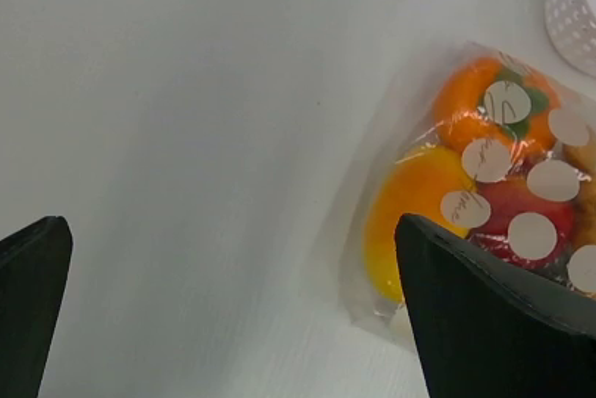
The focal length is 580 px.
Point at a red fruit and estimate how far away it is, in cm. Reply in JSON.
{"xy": [508, 197], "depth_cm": 36.5}
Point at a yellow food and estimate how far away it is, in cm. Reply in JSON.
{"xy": [430, 172], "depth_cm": 38.3}
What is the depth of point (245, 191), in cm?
42.5
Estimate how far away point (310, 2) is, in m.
0.452
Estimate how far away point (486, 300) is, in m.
0.097
